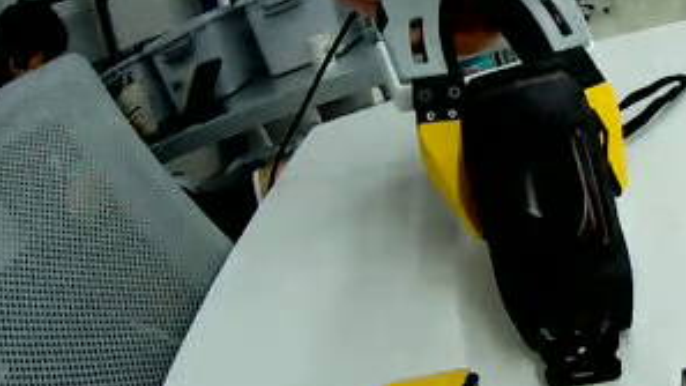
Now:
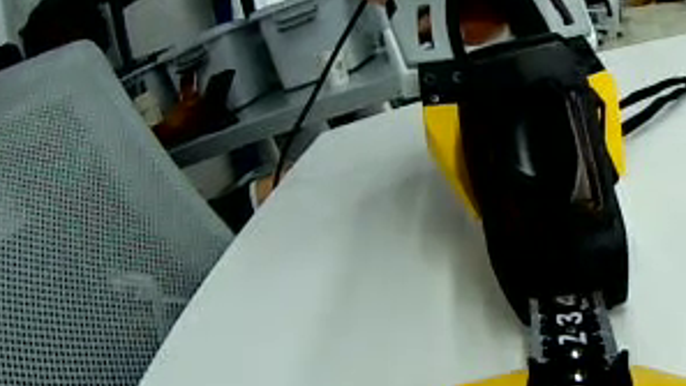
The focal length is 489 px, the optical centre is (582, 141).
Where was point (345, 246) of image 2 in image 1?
[347, 255]
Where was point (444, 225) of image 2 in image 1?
[444, 233]
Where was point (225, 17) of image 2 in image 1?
[210, 3]
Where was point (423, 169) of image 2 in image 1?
[419, 172]
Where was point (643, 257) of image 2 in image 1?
[645, 272]
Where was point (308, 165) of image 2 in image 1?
[303, 164]
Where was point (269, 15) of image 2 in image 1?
[254, 0]
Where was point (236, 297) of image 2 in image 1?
[242, 310]
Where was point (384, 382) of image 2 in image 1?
out of view
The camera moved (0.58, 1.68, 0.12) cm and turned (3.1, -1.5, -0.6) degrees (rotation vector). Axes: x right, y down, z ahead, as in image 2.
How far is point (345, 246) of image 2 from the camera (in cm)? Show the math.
Same point in image 1: (347, 255)
Lens distortion: too large to triangulate
Depth ~ 23.3 cm
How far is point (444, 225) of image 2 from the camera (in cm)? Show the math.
Same point in image 1: (444, 233)
Lens distortion: small
Without the rotation = (444, 233) rotated by (-3.1, 1.5, 0.6) degrees = (455, 259)
Shift in y = 259 - 225 = 34 px
Pixels from centre = 259 - 141 = 118 px
Depth = (focal length * move down - pixels from centre * move ahead) / shift = (489 * 1.68 - 118 * 0.12) / 34 = (821.52 - 14.16) / 34 = 807.36 / 34 = 23.7 cm
